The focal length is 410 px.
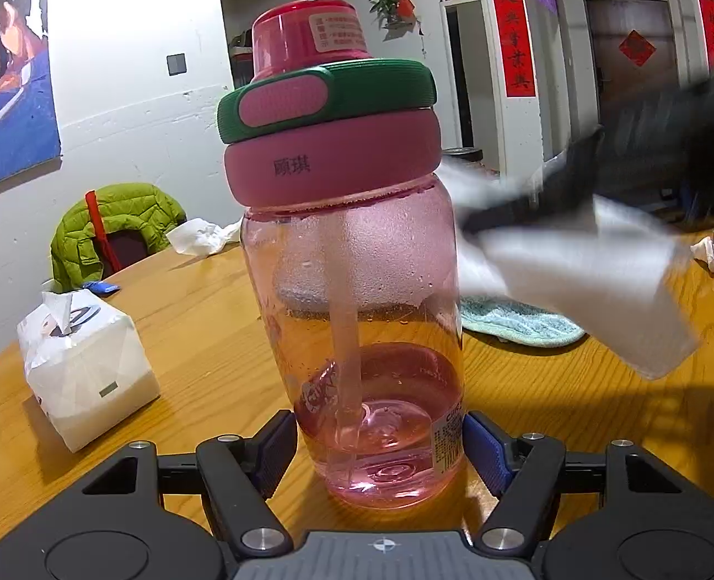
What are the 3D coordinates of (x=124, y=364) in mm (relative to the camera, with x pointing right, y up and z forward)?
(-164, -49, 252)

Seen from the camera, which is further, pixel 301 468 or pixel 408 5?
pixel 408 5

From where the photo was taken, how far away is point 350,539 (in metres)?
0.058

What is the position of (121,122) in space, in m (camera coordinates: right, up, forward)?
(-0.959, 0.691, 1.369)

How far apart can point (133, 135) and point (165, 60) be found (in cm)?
37.9

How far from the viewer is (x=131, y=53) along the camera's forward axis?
1326 millimetres

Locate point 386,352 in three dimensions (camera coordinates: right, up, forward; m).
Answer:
(0.008, -0.016, 0.107)

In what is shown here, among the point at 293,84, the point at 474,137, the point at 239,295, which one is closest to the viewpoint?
the point at 293,84

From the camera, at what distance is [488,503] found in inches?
5.99

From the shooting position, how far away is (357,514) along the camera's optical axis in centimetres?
16.1

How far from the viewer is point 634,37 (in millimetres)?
2576

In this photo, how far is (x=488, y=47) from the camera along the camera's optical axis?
251.8 centimetres

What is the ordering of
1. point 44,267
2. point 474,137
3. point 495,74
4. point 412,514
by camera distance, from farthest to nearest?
point 474,137 > point 495,74 > point 44,267 > point 412,514

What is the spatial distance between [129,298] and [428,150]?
531 mm

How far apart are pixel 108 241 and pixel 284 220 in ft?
4.703

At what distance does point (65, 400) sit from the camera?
21.8cm

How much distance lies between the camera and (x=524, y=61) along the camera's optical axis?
239.9cm

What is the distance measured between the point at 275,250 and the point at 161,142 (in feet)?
5.775

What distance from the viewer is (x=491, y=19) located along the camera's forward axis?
2.381 m

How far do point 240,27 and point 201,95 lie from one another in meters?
2.796

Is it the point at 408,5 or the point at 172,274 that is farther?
the point at 408,5

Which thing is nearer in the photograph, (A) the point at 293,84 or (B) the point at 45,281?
(A) the point at 293,84

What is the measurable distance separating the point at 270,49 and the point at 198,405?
0.770 ft
